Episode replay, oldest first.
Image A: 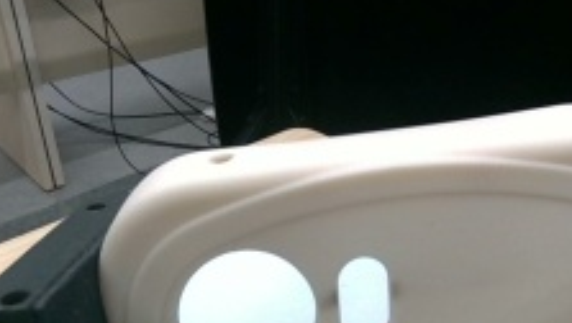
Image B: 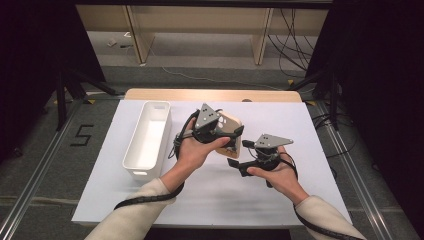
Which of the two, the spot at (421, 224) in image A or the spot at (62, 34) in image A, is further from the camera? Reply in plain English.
For the spot at (421, 224) in image A versus the spot at (62, 34) in image A, the deeper object is the spot at (62, 34) in image A.
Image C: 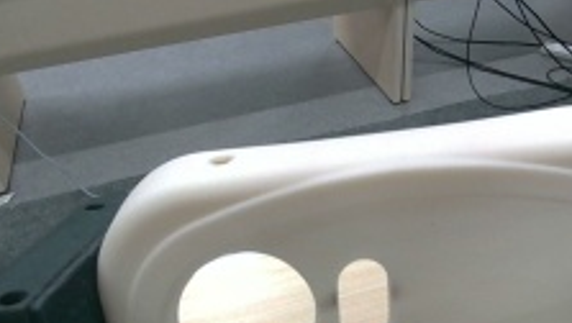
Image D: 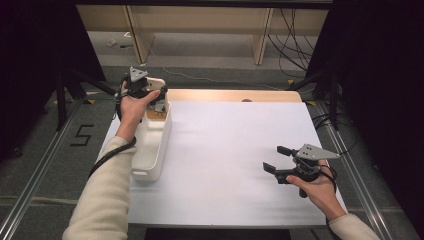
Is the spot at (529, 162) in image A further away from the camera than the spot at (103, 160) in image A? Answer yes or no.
No.
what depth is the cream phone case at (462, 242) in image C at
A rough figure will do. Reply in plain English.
The cream phone case at (462, 242) in image C appears at a camera distance of 7 cm.
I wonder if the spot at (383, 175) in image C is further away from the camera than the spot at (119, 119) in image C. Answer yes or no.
No.
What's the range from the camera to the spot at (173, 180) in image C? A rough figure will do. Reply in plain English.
From the lens, the spot at (173, 180) in image C is about 7 cm away.
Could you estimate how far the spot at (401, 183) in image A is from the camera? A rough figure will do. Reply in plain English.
The depth of the spot at (401, 183) in image A is 7 cm.
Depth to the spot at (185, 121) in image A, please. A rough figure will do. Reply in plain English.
In camera coordinates, the spot at (185, 121) in image A has a depth of 211 cm.
